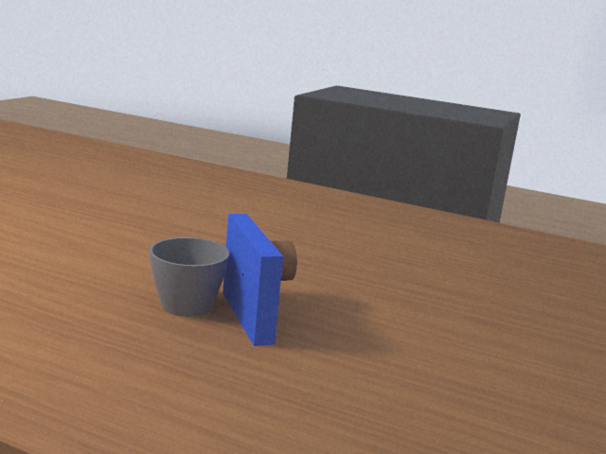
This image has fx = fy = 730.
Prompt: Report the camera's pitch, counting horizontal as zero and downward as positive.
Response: 19°.

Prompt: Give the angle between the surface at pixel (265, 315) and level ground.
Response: 90°.

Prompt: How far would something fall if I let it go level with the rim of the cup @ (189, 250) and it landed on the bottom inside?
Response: 5 cm.

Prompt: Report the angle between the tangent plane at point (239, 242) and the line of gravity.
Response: 0°.

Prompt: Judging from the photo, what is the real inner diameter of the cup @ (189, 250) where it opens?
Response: 7 cm.

